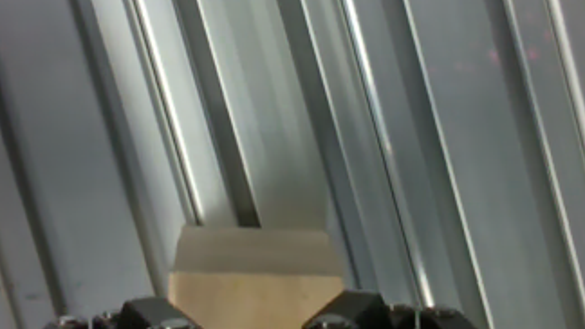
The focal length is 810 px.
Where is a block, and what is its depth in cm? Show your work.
Position in the image: (253, 277)
Opposite edges: (168, 281), (343, 284)
Span in pixels = √((343 - 168)² + (284 - 281)²) = 175 px
True span ≈ 5.8 cm
Distance from the camera = focal length × true span / span in pixels = 810 × 5.8 / 175 = 26.8 cm
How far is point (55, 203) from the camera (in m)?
0.325
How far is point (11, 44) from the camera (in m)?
0.320
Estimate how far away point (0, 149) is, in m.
0.323
